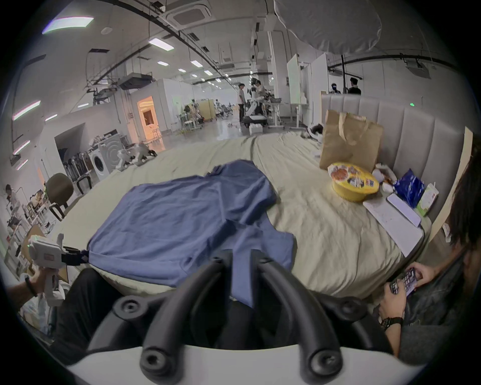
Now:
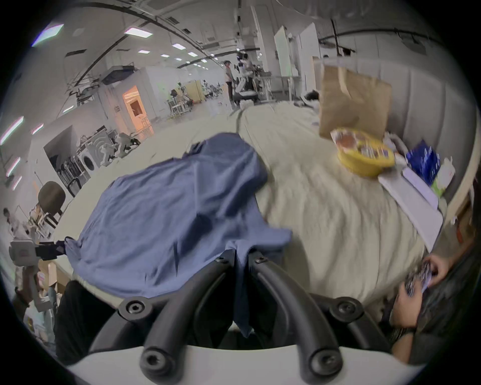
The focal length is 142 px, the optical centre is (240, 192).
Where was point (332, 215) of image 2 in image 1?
[322, 228]
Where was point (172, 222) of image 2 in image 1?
[201, 227]
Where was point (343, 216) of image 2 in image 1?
[330, 229]
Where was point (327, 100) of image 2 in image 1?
[327, 140]
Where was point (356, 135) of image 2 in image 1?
[349, 169]
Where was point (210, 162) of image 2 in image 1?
[230, 183]
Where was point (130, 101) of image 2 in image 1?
[144, 110]
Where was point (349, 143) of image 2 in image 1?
[341, 176]
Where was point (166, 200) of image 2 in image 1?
[194, 209]
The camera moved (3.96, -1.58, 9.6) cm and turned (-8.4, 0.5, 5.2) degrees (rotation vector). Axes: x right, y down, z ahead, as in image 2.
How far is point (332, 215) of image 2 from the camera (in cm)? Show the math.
Match in image 1: (322, 228)
Lens distortion: too large to triangulate
Estimated depth ≈ 21.0 cm
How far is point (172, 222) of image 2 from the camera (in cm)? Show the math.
Match in image 1: (201, 227)
Lens distortion: too large to triangulate
Estimated depth ≈ 26.1 cm
